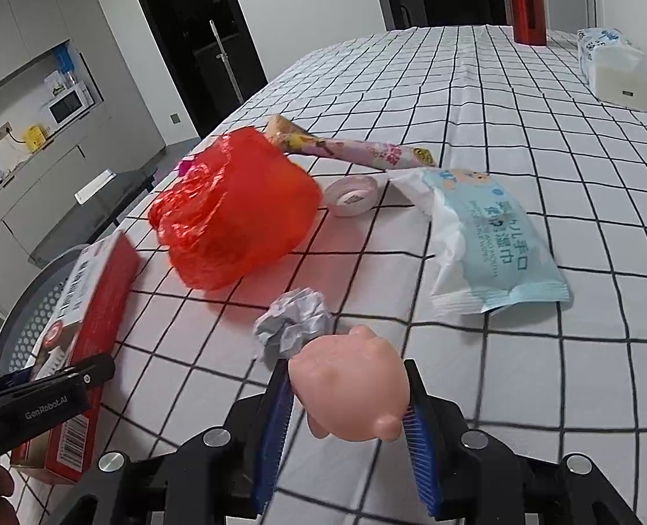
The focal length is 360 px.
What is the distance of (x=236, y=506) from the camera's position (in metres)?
0.06

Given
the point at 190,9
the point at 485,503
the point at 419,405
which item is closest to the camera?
the point at 485,503

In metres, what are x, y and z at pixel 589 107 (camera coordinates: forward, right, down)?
(0.295, 0.300, -0.188)

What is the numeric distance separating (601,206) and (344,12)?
221.0cm

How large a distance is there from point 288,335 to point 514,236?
0.12 m

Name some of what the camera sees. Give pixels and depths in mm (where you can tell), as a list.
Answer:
- red plastic bag (239, 209): 179 mm
- pink toy pig (349, 394): 87 mm
- long wrapper (349, 149): 224 mm
- tape roll (352, 195): 264 mm
- red bottle (528, 5)
- crumpled paper ball (294, 324): 164 mm

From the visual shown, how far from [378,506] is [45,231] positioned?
109.69 inches

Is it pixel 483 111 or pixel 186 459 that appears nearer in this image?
pixel 186 459

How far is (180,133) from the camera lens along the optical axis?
9.522ft

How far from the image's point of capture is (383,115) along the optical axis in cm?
36.8

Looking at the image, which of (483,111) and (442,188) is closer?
(442,188)

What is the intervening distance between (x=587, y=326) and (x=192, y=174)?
239 mm

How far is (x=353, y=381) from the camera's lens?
0.09m

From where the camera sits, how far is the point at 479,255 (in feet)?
0.50

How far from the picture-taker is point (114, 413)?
0.593ft

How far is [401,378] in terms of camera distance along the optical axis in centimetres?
9.0

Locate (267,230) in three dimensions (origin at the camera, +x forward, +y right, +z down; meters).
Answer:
(0.192, -0.030, -0.018)

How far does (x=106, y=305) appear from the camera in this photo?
0.23 m
